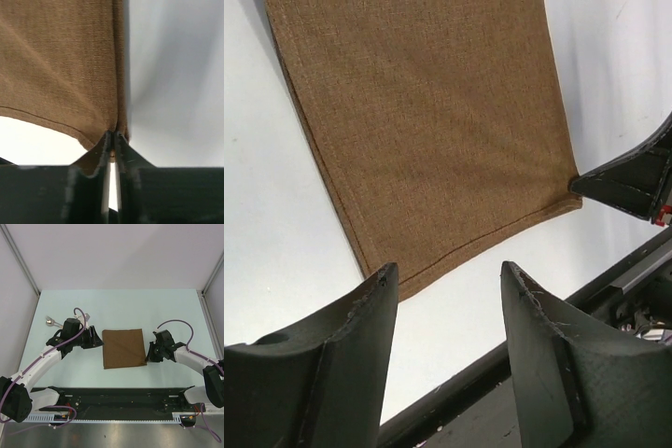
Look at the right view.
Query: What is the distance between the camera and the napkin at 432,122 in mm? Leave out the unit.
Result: 287
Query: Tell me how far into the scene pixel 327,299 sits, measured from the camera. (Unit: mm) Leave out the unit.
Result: 260
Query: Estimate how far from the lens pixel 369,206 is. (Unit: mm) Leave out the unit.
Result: 268
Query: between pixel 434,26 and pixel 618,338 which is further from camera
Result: pixel 434,26
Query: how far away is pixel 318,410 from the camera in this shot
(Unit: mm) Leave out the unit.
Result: 63
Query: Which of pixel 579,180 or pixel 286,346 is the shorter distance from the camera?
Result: pixel 286,346
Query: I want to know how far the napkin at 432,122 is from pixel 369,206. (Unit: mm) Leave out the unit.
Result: 83
